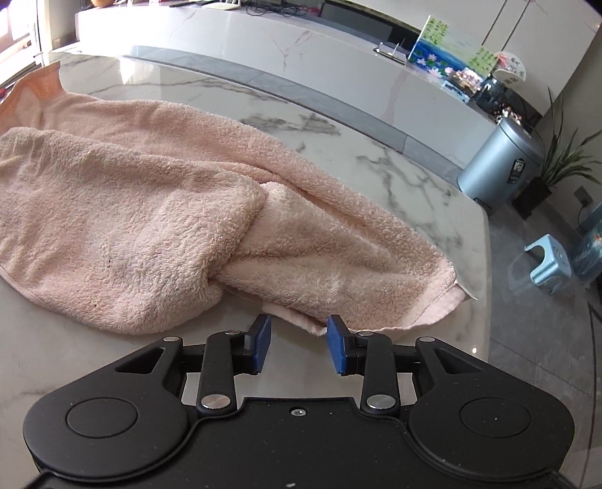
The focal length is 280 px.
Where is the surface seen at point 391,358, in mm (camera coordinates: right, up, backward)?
(27, -31, -76)

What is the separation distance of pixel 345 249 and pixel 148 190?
15.7cm

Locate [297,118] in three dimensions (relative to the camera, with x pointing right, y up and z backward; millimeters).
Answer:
(-2, 175, -338)

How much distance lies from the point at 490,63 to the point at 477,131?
1.284 ft

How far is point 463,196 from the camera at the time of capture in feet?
1.129

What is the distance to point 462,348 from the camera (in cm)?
21.8

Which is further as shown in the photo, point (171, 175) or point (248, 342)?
point (171, 175)

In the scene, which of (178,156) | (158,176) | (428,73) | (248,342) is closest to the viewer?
(248,342)

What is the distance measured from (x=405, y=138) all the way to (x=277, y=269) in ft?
4.086

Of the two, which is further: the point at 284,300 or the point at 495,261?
the point at 495,261

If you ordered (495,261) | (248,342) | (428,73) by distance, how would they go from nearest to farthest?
(248,342) < (495,261) < (428,73)

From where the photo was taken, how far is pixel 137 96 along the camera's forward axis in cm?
30.1

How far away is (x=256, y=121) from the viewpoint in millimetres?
315

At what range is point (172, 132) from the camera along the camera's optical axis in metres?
0.254

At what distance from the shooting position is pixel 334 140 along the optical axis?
12.90 inches

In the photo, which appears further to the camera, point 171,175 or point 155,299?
point 171,175

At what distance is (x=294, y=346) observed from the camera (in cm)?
18.9

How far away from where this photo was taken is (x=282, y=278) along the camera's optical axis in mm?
172

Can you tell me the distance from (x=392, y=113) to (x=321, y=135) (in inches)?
41.18

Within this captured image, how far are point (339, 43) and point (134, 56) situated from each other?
46.87 inches

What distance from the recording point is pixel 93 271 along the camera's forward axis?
0.171 metres

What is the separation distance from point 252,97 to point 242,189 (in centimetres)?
23.4

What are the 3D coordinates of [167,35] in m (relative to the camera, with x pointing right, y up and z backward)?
(-0.790, 1.293, -1.164)
